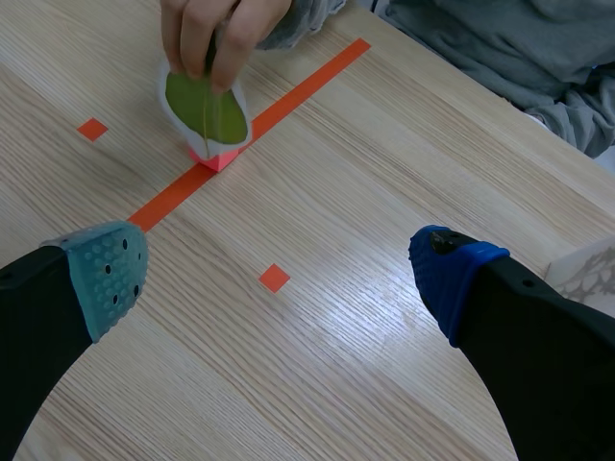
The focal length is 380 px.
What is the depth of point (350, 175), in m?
0.384
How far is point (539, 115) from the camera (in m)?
0.613
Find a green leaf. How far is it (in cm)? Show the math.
Location: (212, 114)
Opposite edges: (166, 85), (247, 132)
Size in pixels = sqrt((247 - 166)^2 + (132 - 85)^2) = 94 px
Real size: about 7.1 cm
Distance from the camera = focal length * real size / size in pixels = 380 * 7.1 / 94 = 28.7 cm
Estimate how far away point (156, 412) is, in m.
0.255
